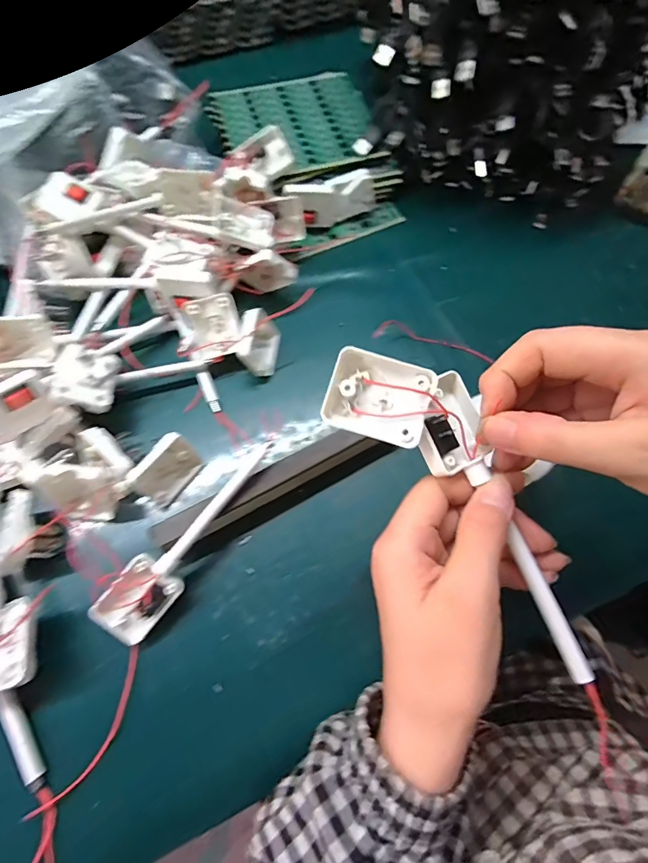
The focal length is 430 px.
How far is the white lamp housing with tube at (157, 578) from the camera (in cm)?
29.4
